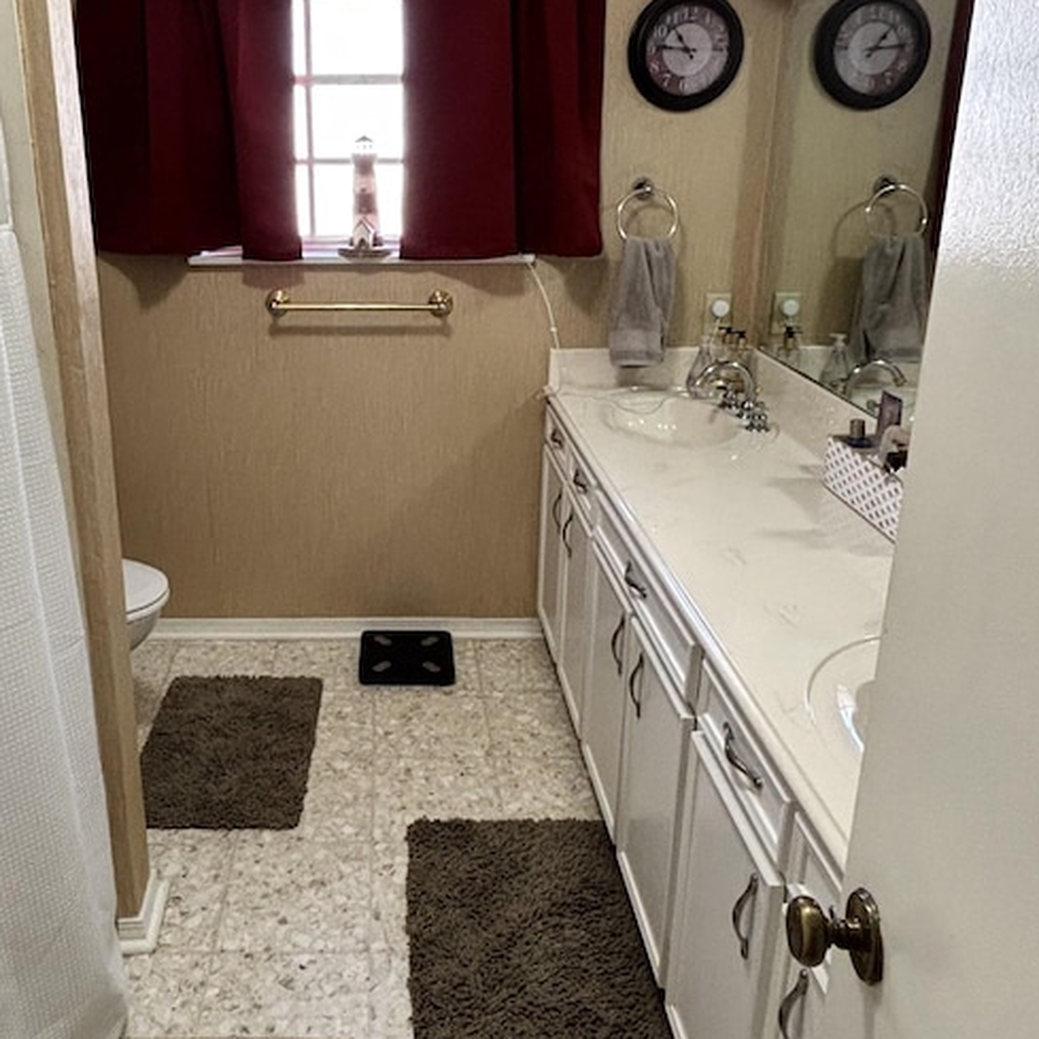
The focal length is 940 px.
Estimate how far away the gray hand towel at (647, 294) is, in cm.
262.9
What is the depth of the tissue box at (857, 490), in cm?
182.7
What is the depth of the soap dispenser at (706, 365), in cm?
267.8
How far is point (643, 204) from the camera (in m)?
2.661
